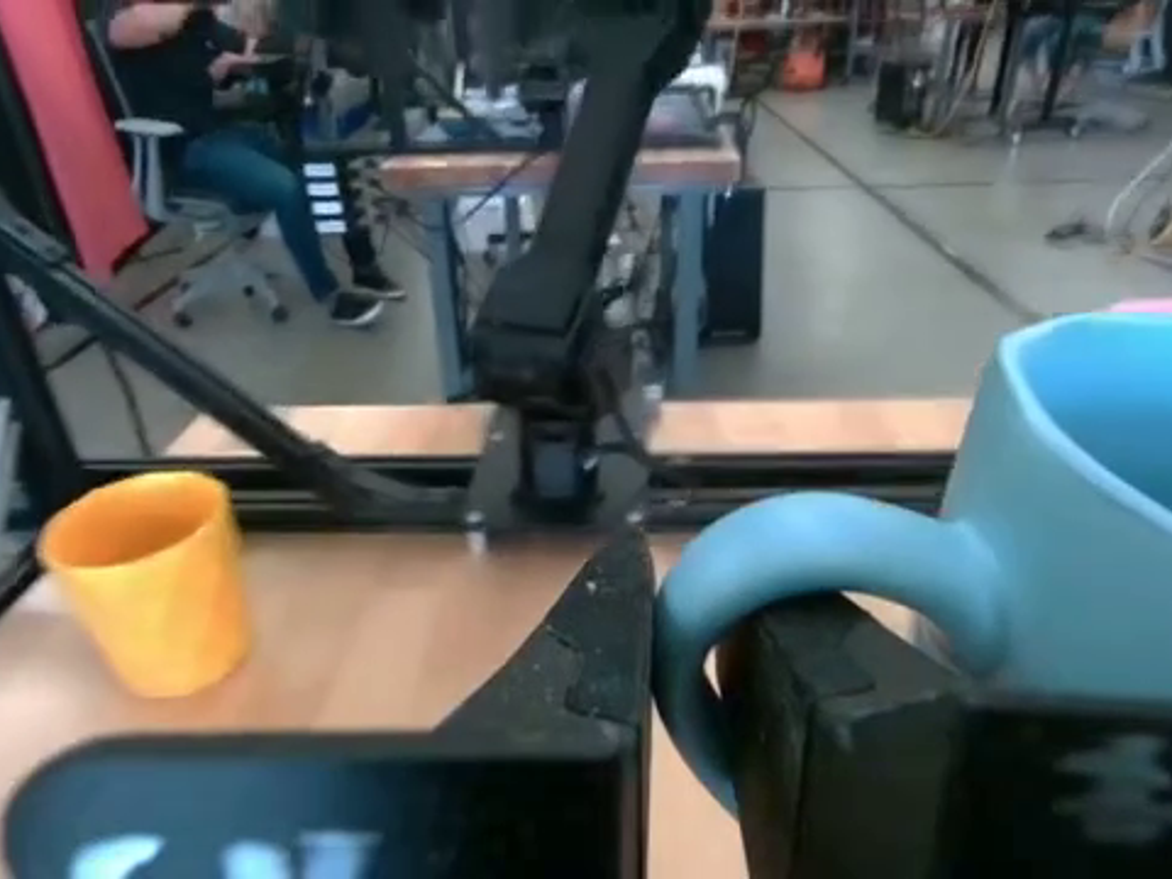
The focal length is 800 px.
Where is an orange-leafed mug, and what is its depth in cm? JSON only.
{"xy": [135, 582], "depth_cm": 38.0}
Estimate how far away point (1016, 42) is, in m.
5.025
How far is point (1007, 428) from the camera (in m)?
0.087
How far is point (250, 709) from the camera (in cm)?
42.0
